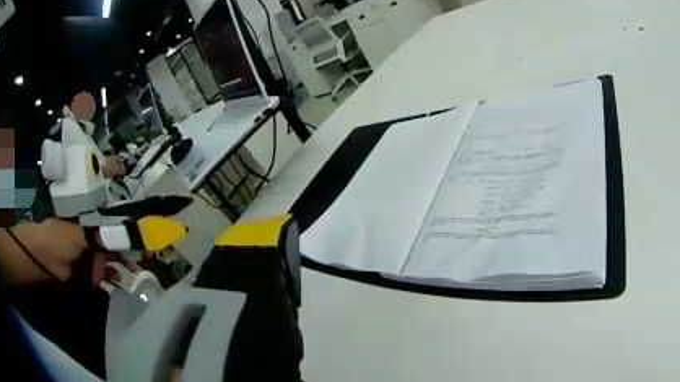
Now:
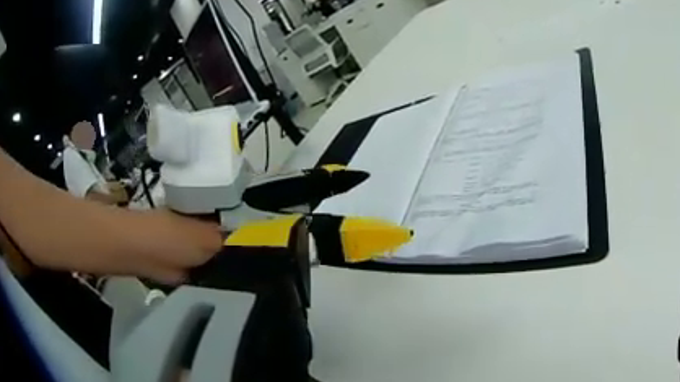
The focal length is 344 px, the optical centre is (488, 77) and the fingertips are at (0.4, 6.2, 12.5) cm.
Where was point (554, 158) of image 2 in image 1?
[574, 189]
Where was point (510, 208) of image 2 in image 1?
[528, 238]
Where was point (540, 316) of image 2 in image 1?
[554, 346]
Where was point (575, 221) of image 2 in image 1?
[593, 257]
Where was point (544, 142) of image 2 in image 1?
[565, 171]
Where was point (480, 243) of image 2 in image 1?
[497, 271]
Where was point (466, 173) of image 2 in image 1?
[482, 196]
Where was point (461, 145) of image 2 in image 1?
[478, 166]
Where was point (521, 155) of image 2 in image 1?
[541, 182]
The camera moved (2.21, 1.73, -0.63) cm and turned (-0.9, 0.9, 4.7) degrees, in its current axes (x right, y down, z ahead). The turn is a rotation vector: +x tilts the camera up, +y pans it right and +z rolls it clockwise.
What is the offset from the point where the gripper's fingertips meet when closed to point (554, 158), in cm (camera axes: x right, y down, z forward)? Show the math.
In image 1: (574, 189)
Lens distortion: too large to triangulate
Estimated depth ≈ 30.7 cm
Right of the camera ≈ 6.0 cm
Down from the camera ≈ 7.6 cm
From the fingertips = (right, down, depth) − fingertips = (6.0, 7.6, 30.7) − (0.4, 6.2, 12.5) = (5.6, 1.4, 18.2) cm
Between the fingers? no
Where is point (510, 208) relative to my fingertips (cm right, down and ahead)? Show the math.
In image 1: (528, 238)
Lens distortion: too large to triangulate
Estimated depth ≈ 27.7 cm
Right of the camera ≈ 1.8 cm
Down from the camera ≈ 11.2 cm
From the fingertips = (right, down, depth) − fingertips = (1.8, 11.2, 27.7) − (0.4, 6.2, 12.5) = (1.4, 5.0, 15.2) cm
Between the fingers? no
